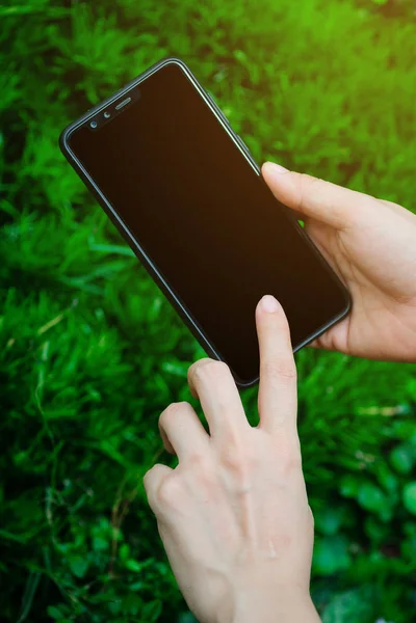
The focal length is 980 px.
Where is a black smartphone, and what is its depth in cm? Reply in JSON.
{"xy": [203, 214], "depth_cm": 47.7}
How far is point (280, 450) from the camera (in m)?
0.408
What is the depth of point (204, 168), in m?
0.475
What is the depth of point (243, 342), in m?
0.483
